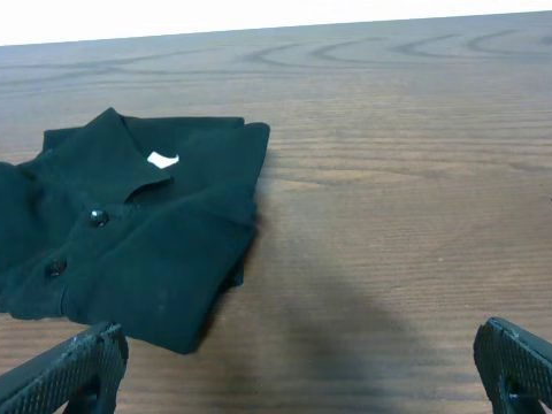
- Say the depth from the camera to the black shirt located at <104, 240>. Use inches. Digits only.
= 9.1
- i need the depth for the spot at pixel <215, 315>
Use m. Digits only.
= 0.244
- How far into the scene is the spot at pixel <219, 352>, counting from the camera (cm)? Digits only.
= 22.7
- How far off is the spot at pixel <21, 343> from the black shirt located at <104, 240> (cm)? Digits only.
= 8.7
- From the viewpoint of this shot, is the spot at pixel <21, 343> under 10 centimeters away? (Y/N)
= N
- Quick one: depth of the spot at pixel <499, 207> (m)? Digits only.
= 0.285
